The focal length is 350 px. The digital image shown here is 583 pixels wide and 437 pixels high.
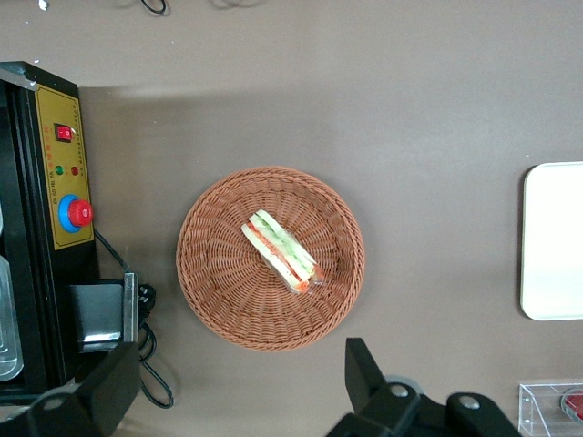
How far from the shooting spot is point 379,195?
587mm

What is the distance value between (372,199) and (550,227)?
0.986ft

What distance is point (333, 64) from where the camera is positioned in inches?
22.24

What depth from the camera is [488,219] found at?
0.59 meters

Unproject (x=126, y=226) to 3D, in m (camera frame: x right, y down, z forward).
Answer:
(-0.287, 0.005, 0.603)

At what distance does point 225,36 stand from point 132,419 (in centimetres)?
69.0

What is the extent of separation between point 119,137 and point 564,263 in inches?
30.49

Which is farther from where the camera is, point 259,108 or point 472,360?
point 472,360

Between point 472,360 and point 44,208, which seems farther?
point 472,360

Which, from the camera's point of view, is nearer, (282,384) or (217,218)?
(217,218)

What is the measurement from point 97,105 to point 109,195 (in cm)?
15.0

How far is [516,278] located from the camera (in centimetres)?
59.8

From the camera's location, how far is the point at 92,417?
10.6 cm

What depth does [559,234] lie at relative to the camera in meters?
0.58

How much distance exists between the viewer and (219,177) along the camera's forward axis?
59.0cm

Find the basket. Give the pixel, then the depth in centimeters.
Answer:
[218, 300], 59.1 centimeters

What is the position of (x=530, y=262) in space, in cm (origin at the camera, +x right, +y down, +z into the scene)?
(39.8, 6.6, 59.0)

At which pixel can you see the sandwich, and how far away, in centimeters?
(281, 251), 50.1 centimeters

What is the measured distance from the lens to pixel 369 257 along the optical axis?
59.9 cm
